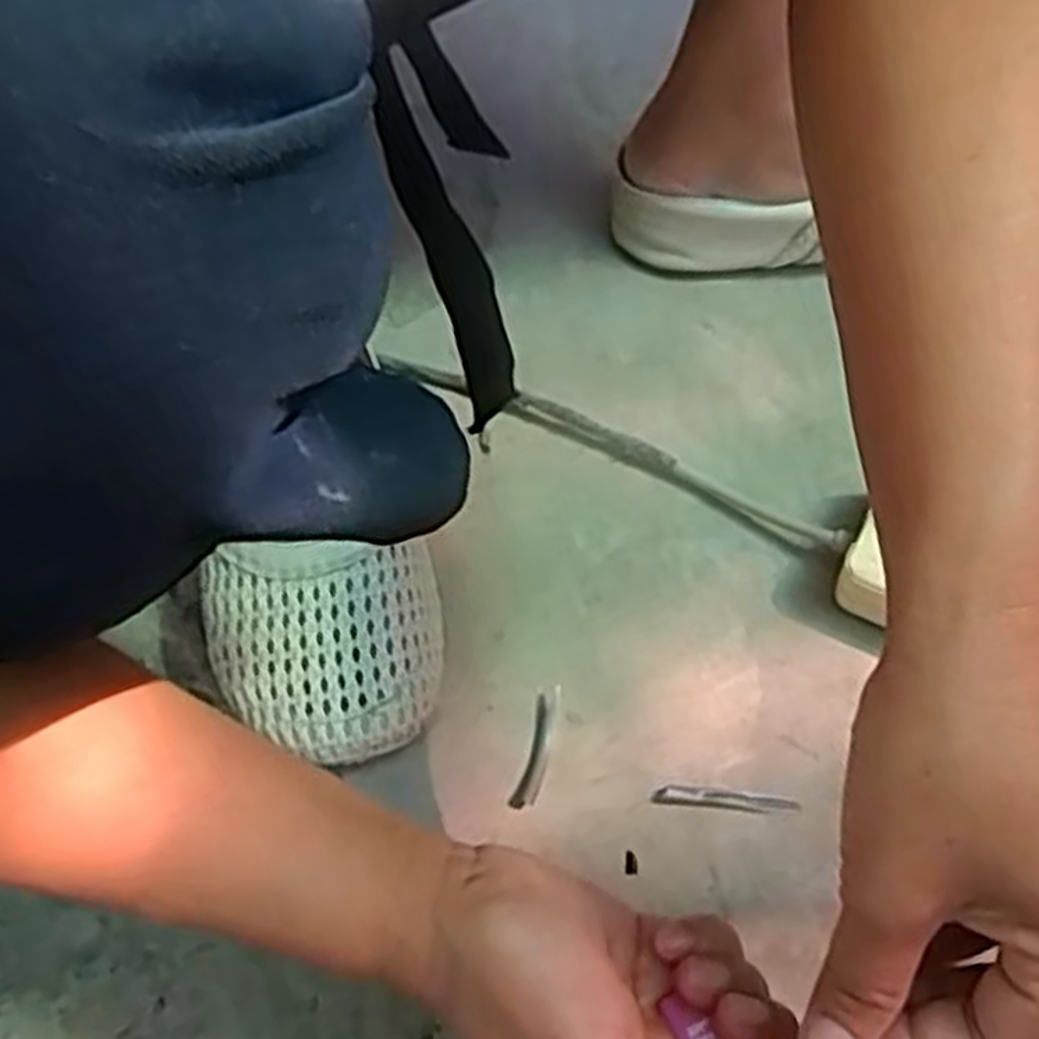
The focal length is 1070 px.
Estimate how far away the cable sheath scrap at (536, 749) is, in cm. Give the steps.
Edge pixels: (557, 685), (521, 810)
True size ≈ 5.9 cm
Apparent size = √((557 - 521)² + (810 - 685)²) = 130 px
Depth = focal length · true size / apparent size = 1070 · 5.9 / 130 = 48.6 cm
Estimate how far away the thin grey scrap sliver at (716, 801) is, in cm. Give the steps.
Edge pixels: (652, 792), (800, 807)
True size ≈ 6.6 cm
Apparent size = √((800 - 652)² + (807 - 792)²) = 149 px
Depth = focal length · true size / apparent size = 1070 · 6.6 / 149 = 47.4 cm
